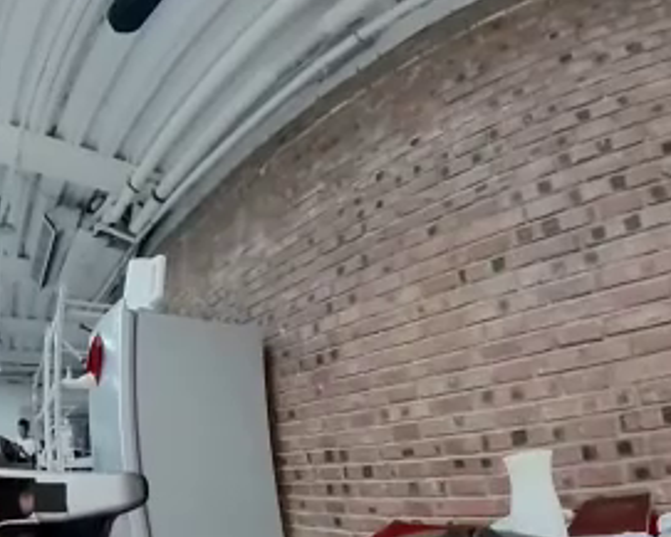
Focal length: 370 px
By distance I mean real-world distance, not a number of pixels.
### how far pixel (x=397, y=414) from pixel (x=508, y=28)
The direct distance between pixel (x=397, y=414) and pixel (x=508, y=28) works out to 133.3 cm.

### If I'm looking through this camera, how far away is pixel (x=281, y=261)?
Measured from the camera, pixel (x=281, y=261) is 166.4 cm away.

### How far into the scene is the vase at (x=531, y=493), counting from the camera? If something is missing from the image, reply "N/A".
The vase at (x=531, y=493) appears at a camera distance of 43.0 cm.

